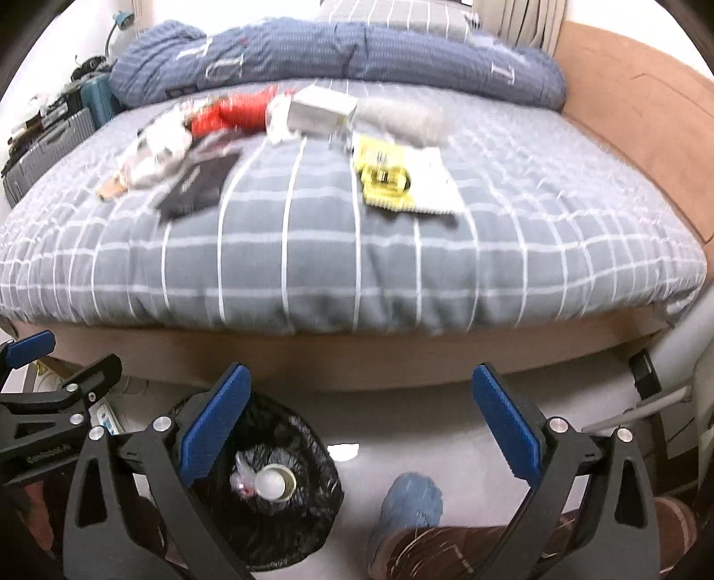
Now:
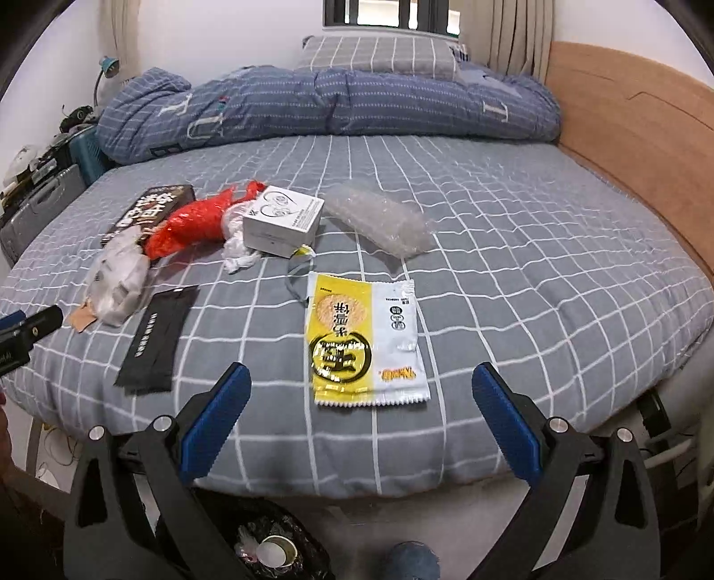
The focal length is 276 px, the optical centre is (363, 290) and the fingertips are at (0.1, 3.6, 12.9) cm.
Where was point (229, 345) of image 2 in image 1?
[279, 179]
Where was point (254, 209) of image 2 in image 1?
[299, 97]
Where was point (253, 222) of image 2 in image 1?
[298, 106]
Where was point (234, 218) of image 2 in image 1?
[276, 107]
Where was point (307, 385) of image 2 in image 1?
[356, 196]
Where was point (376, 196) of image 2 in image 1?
[401, 103]
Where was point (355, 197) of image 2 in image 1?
[383, 102]
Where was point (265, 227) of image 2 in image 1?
[308, 110]
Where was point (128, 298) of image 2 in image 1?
[171, 161]
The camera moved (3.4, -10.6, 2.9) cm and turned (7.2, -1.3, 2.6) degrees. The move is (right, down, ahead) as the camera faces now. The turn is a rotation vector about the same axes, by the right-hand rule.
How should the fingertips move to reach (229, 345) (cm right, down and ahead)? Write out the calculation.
Match in image 1: (279, 179)
Lens distortion: too large to triangulate
Depth by eye: about 18.7 cm
Right of the camera: about -10.1 cm
Down from the camera: about 4.1 cm
From the fingertips = (right, down, depth) - fingertips = (-10.1, 4.1, 18.7) - (0.1, 3.6, 12.9) = (-10.2, 0.5, 5.8) cm
Between the fingers? no
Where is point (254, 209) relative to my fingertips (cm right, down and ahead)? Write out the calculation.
Match in image 1: (299, 97)
Lens distortion: too large to triangulate
Depth by eye: about 25.6 cm
Right of the camera: about -11.1 cm
Down from the camera: about -8.2 cm
From the fingertips = (right, down, depth) - fingertips = (-11.1, -8.2, 25.6) - (0.1, 3.6, 12.9) = (-11.2, -11.8, 12.7) cm
Between the fingers? no
